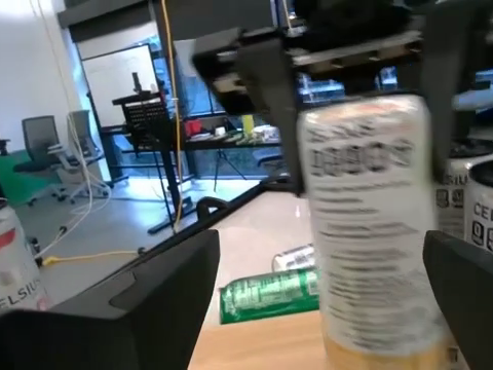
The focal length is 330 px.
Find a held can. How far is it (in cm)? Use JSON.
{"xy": [371, 220], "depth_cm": 13.5}
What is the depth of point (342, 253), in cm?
14.4
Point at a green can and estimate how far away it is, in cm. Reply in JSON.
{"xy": [269, 293], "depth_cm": 32.4}
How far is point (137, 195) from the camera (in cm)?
401.6
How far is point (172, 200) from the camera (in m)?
2.987
